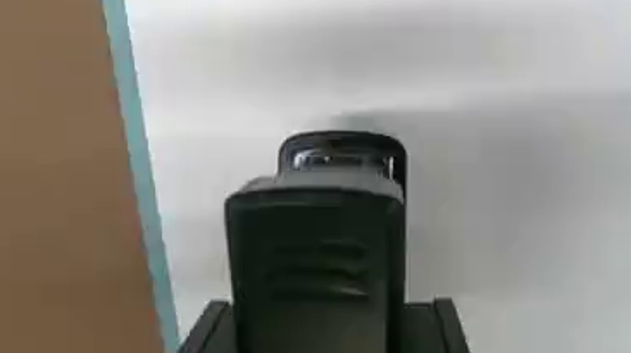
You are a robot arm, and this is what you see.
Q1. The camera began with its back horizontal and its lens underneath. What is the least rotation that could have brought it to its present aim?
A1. roughly 18 deg

